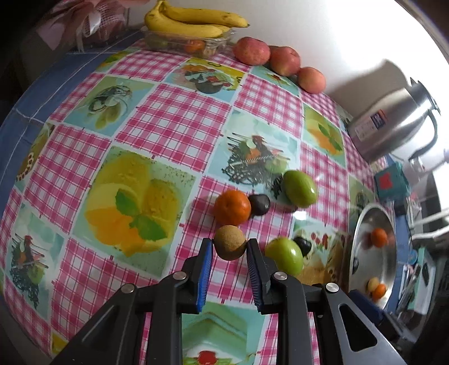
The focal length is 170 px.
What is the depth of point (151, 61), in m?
0.226
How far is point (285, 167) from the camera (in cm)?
23.1
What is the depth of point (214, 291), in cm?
16.0
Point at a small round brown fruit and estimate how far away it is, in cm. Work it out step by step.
Pixel: (230, 242)
Endpoints: (222, 226), (238, 258)
Span in the image = √((238 - 222)² + (258 - 226)²) = 36 px
Real span ≈ 2.6 cm
Depth = focal length · real span / span in the image = 170 · 2.6 / 36 = 12.3 cm
